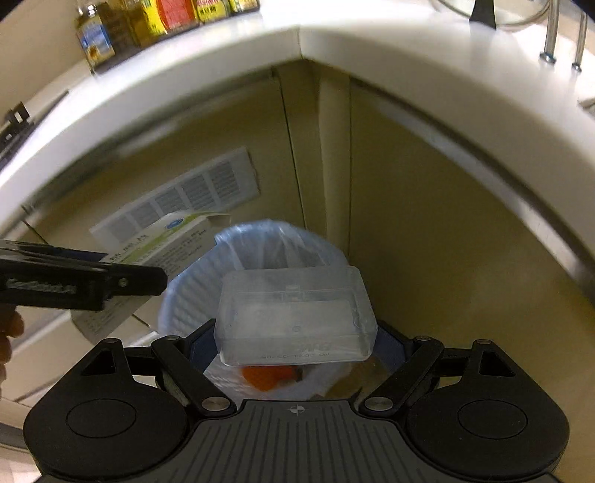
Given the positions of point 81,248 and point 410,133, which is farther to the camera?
point 81,248

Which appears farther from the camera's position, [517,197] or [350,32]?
[350,32]

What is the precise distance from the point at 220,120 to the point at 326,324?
0.260 m

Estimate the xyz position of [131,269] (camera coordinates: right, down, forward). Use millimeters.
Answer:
(-98, 7, 146)

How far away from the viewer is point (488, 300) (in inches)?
7.05

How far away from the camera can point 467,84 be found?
10.2 cm

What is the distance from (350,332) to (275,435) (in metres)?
0.078

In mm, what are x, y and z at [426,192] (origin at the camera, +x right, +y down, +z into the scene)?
(110, -55, 209)

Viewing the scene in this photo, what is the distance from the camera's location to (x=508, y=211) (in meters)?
0.133

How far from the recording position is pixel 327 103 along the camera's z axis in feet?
0.950

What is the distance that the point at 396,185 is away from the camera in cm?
24.8

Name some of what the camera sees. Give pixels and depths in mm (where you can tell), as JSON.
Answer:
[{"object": "lined bin", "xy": [193, 297], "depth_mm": 379}, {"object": "clear plastic container", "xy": [295, 316]}]

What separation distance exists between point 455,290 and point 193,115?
0.315m

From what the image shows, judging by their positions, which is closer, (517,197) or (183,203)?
(517,197)

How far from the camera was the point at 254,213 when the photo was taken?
0.410m

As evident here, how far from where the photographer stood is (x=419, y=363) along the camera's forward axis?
2.91 inches

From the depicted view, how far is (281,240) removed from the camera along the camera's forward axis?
1.212ft

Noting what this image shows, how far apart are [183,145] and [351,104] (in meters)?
0.188
